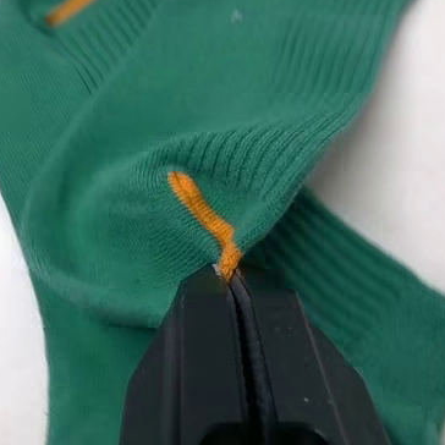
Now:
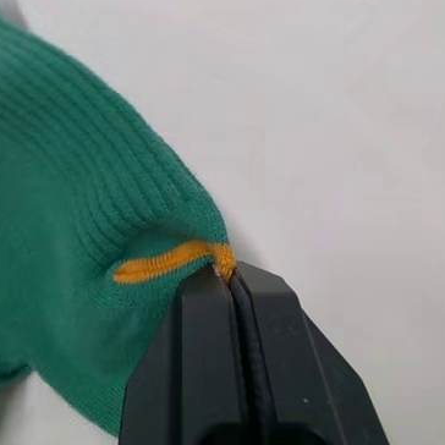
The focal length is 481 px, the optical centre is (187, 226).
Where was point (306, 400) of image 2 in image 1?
on the gripper
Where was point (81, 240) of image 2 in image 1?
moved
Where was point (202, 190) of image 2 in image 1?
moved
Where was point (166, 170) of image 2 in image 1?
moved
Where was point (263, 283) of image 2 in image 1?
on the gripper
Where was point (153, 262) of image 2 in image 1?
moved
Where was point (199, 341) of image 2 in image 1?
on the gripper
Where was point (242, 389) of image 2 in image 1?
on the gripper
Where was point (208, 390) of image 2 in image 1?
on the gripper
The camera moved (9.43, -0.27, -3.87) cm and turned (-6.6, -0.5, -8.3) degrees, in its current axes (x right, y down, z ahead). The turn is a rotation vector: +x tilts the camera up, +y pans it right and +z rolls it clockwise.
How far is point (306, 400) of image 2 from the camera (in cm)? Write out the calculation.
Same point in image 1: it moves with the camera, so can't triangulate
Depth by eye ≈ 5.9 cm
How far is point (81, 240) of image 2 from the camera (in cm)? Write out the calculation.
Same point in image 1: it moved, so can't triangulate
Depth by eye ≈ 11.0 cm
